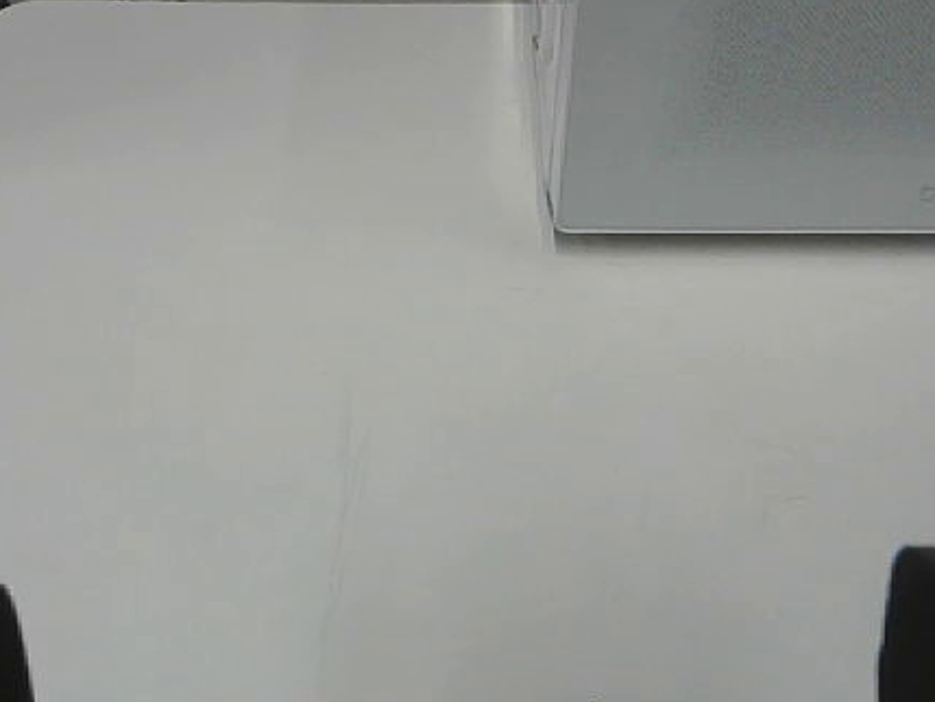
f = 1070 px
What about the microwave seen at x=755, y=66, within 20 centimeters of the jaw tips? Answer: Nope
